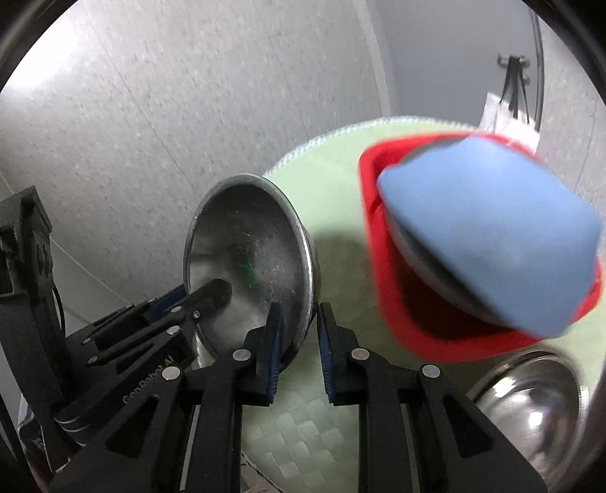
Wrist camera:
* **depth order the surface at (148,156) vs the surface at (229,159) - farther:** the surface at (229,159)
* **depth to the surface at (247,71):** 23.6 inches
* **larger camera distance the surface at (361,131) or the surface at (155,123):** the surface at (155,123)
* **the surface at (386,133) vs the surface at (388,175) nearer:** the surface at (388,175)
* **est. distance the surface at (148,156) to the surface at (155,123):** 4.5 inches
